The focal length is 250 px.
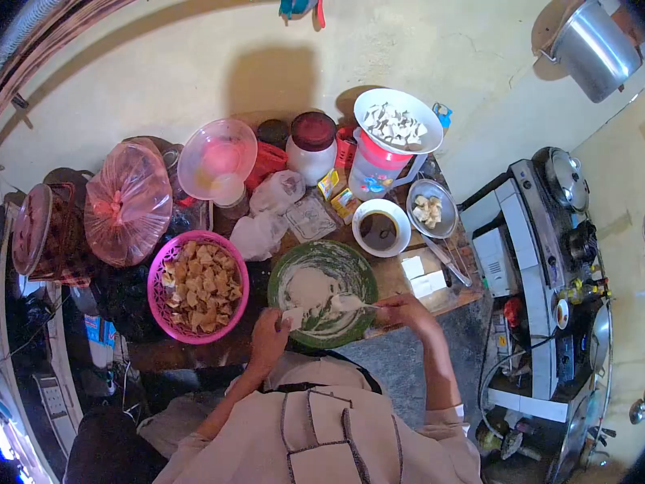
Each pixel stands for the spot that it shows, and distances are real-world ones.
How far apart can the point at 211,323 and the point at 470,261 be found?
29.02 inches

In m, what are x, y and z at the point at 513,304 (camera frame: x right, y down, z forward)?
(1.226, 0.401, 1.210)

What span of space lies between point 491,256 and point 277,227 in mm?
1437

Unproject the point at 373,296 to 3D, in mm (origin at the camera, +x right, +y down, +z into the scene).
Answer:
(119, 127, 559)

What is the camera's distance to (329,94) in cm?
55.3

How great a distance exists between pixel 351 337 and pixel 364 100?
0.528 meters

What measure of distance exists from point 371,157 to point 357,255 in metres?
0.226

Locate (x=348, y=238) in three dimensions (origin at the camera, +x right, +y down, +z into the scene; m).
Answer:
(0.070, -0.010, 0.664)

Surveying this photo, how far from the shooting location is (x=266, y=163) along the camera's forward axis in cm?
57.9

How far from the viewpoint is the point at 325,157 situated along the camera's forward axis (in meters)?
0.601

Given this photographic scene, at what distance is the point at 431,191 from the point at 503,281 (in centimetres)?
111.3

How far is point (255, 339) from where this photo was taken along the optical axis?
0.401 metres

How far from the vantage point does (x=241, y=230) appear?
568mm

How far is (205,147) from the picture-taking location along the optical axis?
558 mm

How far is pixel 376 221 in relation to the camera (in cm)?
93.2

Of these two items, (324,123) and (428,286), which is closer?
(324,123)

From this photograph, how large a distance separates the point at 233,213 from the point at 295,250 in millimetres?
217

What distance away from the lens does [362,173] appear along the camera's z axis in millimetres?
583

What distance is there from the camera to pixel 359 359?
127.6cm
